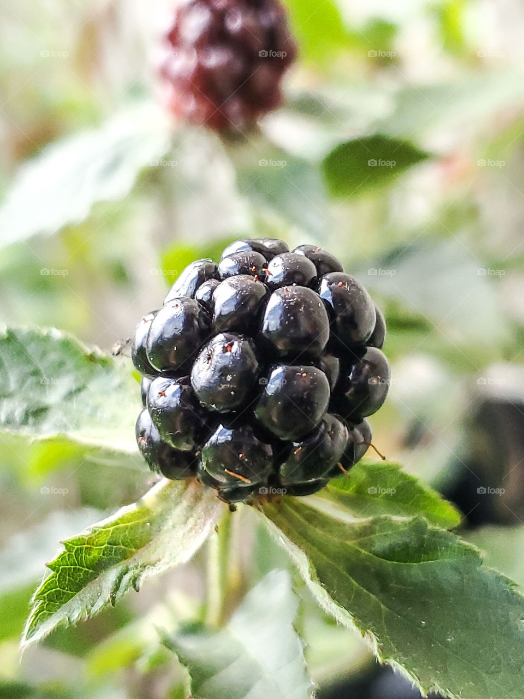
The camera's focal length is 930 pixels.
### To grasp the ripe blackberry @ (261, 372), what opening width is needed? Give it in inches.
0.8 inches

### How far off is the green stem @ (218, 571) from the ripe blackberry @ (261, 372)? Give it in inches.
0.9 inches

